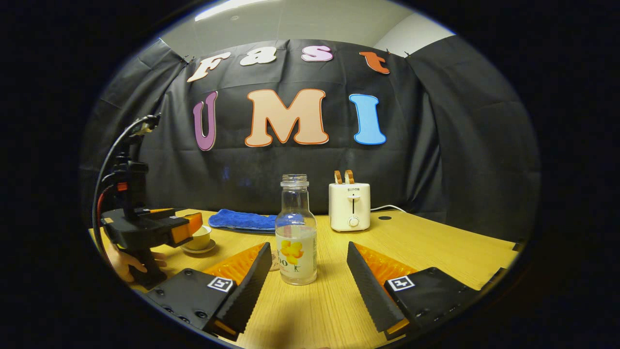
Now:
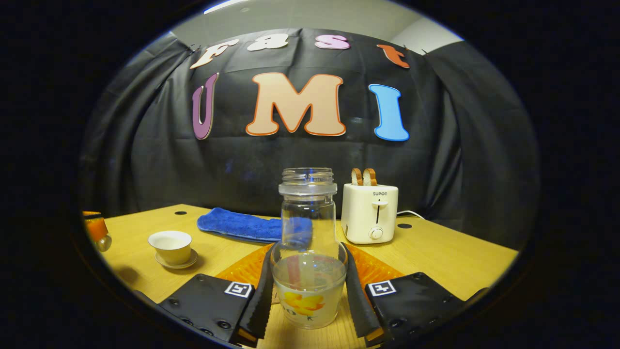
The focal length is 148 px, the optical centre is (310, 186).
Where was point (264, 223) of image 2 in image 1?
[264, 218]
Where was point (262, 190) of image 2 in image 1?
[261, 193]
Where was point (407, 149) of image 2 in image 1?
[384, 151]
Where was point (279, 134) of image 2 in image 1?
[273, 145]
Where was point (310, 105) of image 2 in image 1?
[297, 119]
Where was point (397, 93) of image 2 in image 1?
[375, 100]
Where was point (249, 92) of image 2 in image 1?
[245, 108]
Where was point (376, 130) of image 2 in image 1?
[355, 136]
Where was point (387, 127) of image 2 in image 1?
[366, 133]
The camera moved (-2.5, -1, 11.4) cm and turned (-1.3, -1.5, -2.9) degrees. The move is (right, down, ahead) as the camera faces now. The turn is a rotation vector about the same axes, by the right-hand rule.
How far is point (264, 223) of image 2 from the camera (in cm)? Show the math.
Match in image 1: (264, 218)
Lens distortion: too large to triangulate
Depth ≈ 41.0 cm
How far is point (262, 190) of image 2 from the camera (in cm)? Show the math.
Match in image 1: (261, 193)
Lens distortion: small
Without the rotation = (261, 193) rotated by (1.3, 1.5, 2.9) degrees = (265, 187)
Parallax in x = 265 − 262 = 3 px, too small to triangulate
Depth ≈ 56.8 cm
